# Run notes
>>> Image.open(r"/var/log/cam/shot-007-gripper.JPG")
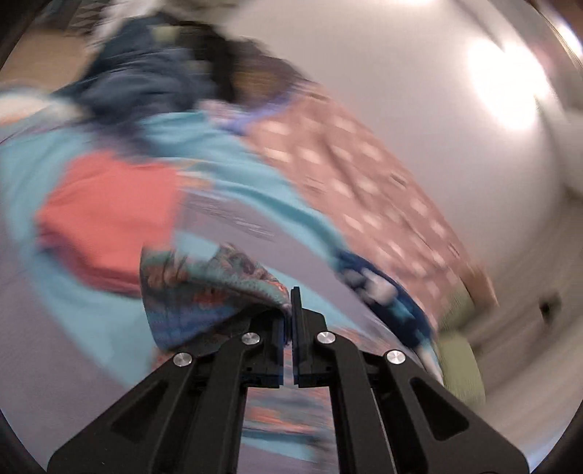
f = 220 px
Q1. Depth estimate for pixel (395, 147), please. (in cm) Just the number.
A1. 108.0

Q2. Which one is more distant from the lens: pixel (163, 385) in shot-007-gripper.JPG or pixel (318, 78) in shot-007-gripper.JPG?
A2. pixel (318, 78) in shot-007-gripper.JPG

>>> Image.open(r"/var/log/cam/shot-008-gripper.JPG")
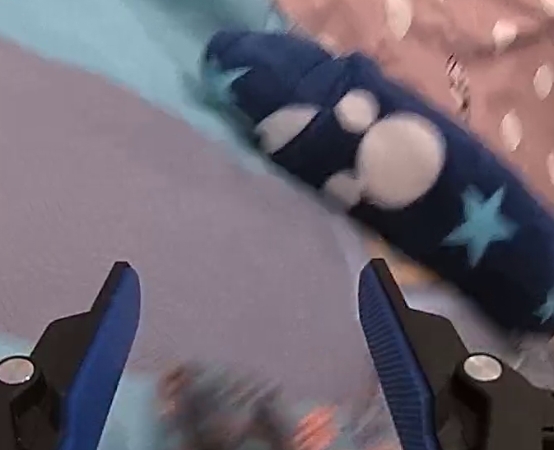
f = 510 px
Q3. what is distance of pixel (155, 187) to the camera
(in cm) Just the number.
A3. 22.6

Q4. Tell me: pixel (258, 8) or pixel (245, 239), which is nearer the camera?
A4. pixel (245, 239)

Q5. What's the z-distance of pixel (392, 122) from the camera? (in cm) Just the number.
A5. 34.7

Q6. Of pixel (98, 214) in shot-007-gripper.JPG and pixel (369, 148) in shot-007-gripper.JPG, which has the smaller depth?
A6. pixel (98, 214) in shot-007-gripper.JPG

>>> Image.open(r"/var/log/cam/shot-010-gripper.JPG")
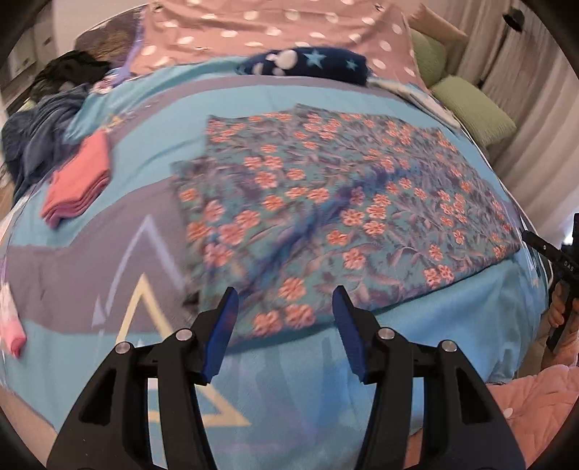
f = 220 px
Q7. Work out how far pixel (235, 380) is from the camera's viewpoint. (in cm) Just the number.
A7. 12.8

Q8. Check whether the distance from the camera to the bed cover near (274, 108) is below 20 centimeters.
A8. no

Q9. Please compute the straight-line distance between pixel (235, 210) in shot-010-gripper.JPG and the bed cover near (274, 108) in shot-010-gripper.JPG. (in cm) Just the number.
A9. 21.8

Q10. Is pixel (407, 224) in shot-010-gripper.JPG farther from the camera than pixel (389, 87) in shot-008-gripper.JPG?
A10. no

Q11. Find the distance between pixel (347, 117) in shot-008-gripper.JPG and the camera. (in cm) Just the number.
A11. 34.4

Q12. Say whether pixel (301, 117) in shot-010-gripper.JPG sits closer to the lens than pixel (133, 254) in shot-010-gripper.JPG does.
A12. no

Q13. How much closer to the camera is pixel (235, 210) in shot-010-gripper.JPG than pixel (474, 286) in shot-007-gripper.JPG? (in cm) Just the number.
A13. 93.9

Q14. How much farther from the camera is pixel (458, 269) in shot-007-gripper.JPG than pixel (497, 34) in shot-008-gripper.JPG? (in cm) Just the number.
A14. 29.1

